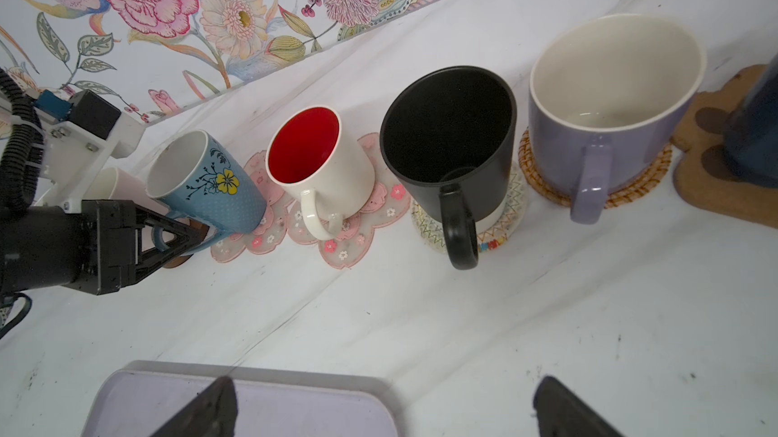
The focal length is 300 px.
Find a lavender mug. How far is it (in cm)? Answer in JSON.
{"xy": [615, 79], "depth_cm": 22.4}
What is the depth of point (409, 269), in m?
0.283
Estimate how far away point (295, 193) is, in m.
0.276
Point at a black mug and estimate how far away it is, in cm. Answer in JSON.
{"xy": [446, 141], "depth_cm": 25.9}
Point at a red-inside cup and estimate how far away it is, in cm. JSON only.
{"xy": [304, 142], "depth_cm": 31.9}
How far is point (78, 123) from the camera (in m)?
0.242
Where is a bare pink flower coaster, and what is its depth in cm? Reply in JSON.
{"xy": [386, 206], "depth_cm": 32.1}
